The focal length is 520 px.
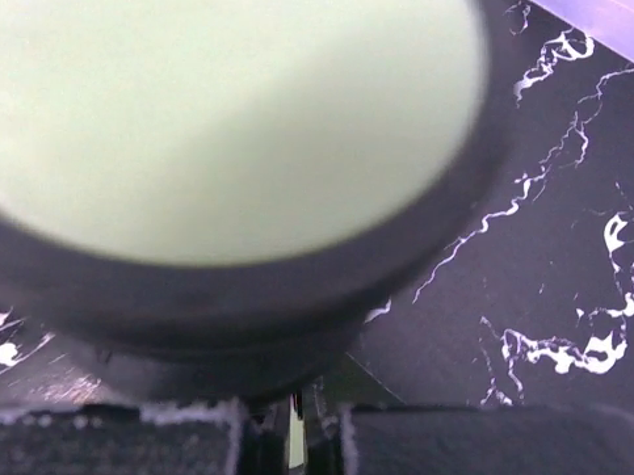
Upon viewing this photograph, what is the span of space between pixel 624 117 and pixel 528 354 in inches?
7.32

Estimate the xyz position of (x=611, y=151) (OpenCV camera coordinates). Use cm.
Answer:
(18.4, -5.4, 32.5)

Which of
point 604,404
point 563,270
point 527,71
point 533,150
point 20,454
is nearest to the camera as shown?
point 20,454

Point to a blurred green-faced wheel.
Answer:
[184,103]

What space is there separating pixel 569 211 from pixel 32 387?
299 millimetres

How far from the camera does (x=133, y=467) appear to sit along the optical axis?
3.1 cm

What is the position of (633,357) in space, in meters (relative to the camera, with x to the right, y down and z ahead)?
(0.161, 0.061, 0.261)

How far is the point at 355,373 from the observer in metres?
0.092

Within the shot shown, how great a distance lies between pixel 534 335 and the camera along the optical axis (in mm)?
263

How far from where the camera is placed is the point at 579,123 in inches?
13.14

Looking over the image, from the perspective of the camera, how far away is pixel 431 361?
0.252 m

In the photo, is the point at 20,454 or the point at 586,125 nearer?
the point at 20,454

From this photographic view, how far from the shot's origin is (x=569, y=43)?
1.211ft

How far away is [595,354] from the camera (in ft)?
0.853

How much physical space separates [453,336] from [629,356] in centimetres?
9.1

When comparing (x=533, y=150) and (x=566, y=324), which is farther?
(x=533, y=150)

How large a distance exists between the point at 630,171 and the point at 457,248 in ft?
0.426

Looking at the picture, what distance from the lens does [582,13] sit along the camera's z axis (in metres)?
0.370
